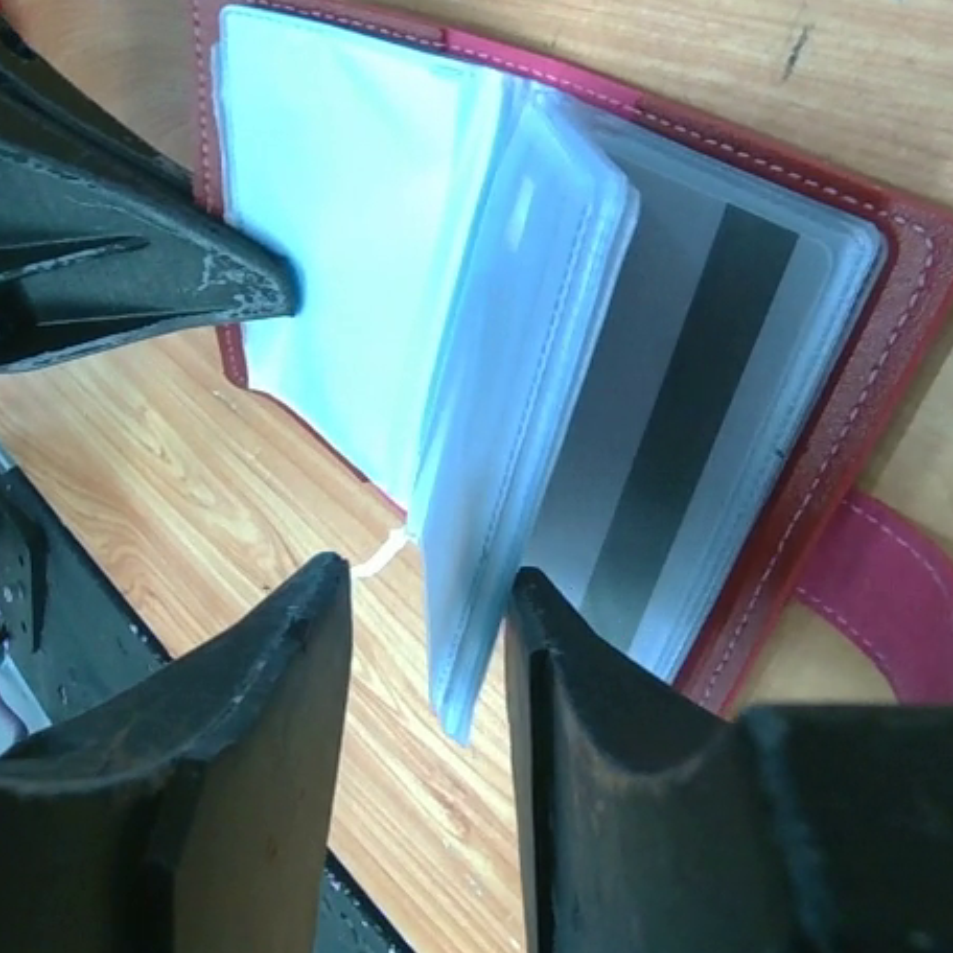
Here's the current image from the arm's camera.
In this wrist camera shot, should the red cover located at (897, 609) be moved to the right or to the left to line up with the gripper?
Left

Which horizontal direction in the frame leads the pale grey credit card located at (749, 264) to the red cover located at (897, 609)?
Right

Please state whether the pale grey credit card located at (749, 264) is down or up from the red cover located at (897, 609) in the image frame.
Up

